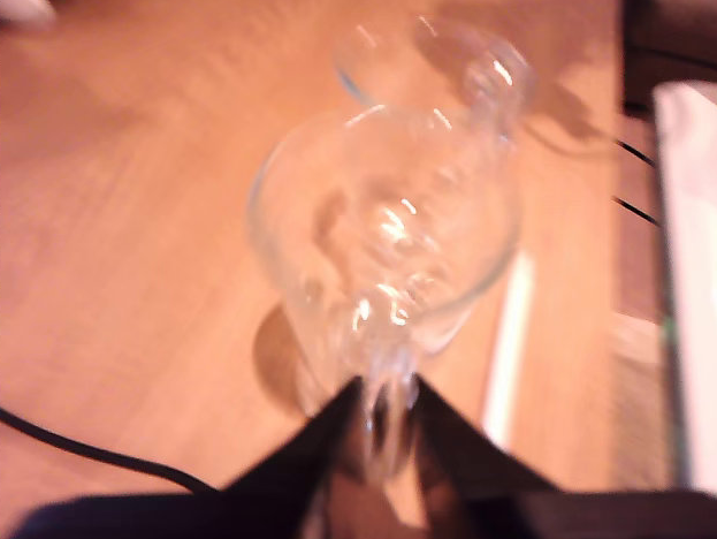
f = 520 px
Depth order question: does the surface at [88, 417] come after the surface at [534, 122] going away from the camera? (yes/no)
no
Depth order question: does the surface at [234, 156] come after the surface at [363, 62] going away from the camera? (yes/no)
no
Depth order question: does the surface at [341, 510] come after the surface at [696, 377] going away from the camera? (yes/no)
no
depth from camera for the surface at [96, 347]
Depth: 226 mm.
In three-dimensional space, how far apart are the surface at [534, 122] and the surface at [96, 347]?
Roughly 293 mm in a straight line.
